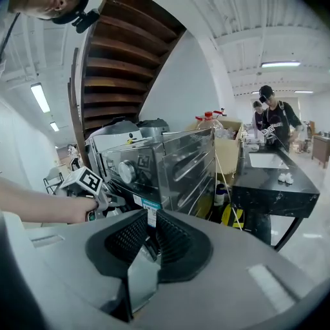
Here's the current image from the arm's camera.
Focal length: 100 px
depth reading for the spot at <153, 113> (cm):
170.0
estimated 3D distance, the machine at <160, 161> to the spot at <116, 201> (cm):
18.9
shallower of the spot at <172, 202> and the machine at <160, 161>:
machine at <160, 161>
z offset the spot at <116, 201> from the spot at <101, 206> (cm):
6.6
